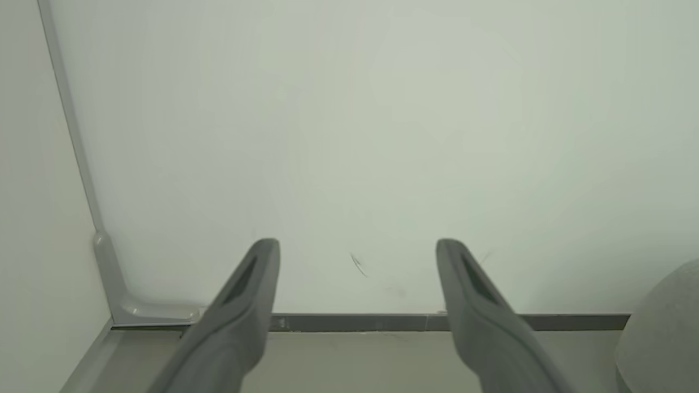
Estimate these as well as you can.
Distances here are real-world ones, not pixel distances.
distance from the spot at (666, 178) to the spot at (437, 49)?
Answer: Approximately 547mm
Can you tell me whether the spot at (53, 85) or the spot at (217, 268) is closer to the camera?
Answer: The spot at (53, 85)
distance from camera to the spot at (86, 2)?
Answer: Approximately 675mm
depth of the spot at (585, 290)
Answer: Approximately 880mm
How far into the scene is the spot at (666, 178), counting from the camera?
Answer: Approximately 766mm
